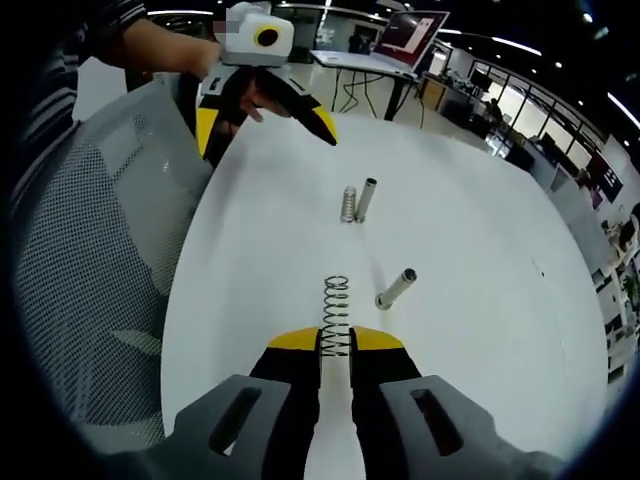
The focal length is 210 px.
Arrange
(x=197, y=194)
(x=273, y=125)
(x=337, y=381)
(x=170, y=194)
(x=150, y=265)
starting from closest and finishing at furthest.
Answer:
1. (x=337, y=381)
2. (x=150, y=265)
3. (x=170, y=194)
4. (x=197, y=194)
5. (x=273, y=125)

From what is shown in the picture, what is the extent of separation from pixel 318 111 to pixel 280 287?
187 mm

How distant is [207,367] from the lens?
12.9 cm

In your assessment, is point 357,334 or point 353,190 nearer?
point 357,334

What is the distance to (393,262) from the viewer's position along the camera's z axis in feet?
0.735

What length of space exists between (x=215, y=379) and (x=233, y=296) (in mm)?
79

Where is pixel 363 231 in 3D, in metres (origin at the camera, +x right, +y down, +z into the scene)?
(0.040, -0.006, 0.246)

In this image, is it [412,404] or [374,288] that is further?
[374,288]

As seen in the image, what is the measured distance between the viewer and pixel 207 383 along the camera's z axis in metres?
0.120

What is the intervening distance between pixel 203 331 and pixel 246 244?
0.100 meters

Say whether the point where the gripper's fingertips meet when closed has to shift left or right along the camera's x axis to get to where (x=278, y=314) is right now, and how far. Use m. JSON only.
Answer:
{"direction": "left", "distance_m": 0.048}

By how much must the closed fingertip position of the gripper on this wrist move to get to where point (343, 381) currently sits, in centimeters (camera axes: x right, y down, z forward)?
(0.8, 5.6, 1.7)

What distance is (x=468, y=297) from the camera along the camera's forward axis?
0.681ft

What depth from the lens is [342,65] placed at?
0.394 m

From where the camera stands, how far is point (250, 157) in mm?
310

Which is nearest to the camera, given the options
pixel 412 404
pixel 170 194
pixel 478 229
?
pixel 412 404

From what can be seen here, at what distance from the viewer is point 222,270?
18.7cm

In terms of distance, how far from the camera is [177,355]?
127mm

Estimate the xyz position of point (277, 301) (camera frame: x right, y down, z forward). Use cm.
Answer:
(-4.6, 5.7, 17.9)

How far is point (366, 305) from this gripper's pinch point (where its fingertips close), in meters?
0.071

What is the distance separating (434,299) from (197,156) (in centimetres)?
36.0

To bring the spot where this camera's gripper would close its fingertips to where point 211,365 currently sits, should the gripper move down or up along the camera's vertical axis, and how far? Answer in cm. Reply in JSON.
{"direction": "down", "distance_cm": 4.4}

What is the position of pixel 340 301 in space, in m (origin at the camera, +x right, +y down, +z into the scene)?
(0.010, 0.059, 0.188)

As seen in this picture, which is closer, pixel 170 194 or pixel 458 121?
pixel 170 194

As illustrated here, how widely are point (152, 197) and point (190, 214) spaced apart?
62 millimetres

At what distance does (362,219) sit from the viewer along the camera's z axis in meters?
0.252

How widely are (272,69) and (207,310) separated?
0.872 feet
